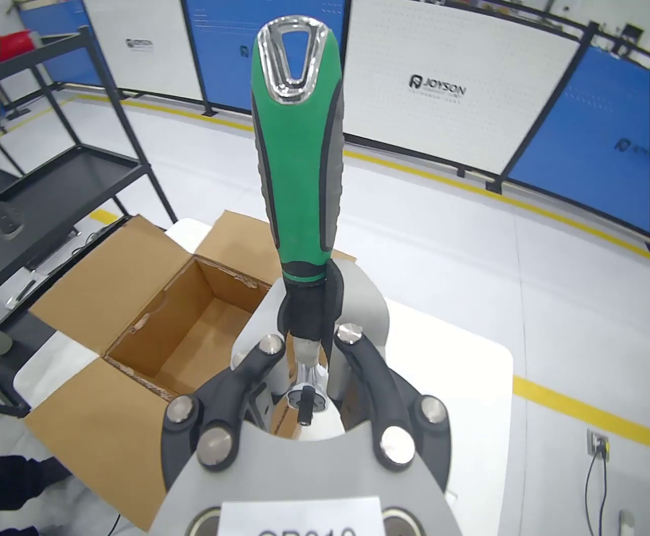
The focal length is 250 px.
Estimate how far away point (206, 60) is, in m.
2.22
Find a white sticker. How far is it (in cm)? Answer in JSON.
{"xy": [357, 516], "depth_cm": 4.8}
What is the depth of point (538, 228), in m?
1.81
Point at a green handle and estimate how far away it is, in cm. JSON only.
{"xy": [296, 116], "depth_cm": 6.6}
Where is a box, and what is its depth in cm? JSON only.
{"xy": [163, 315], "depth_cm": 45.9}
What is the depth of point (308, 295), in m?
0.11
